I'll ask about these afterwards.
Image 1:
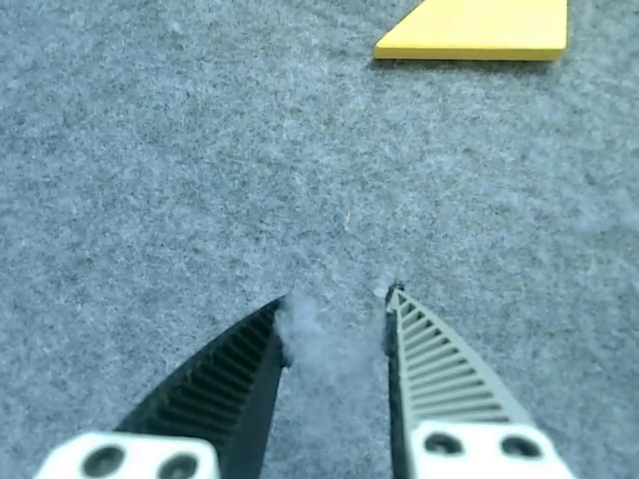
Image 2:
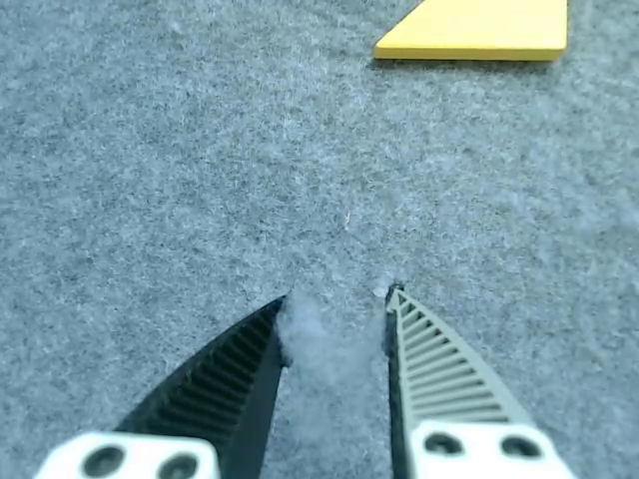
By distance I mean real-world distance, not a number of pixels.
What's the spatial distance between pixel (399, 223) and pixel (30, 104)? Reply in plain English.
I get 16 cm.

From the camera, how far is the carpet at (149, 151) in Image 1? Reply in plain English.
Looks like 18 cm.

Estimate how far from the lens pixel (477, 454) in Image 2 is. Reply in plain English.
The depth is 7 cm.

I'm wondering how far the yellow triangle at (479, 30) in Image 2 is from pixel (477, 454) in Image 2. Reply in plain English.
Roughly 15 cm in a straight line.

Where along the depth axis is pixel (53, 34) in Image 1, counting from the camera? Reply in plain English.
19 cm.

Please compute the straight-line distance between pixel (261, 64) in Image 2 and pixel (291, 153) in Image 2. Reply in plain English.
They're about 4 cm apart.

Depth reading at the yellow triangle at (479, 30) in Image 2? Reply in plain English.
Close to 16 cm.

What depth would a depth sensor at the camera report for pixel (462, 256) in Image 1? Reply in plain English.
The depth is 16 cm.

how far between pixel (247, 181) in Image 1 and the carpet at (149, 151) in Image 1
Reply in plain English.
About 4 cm apart.

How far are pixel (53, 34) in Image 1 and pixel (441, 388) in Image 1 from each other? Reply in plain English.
~21 cm

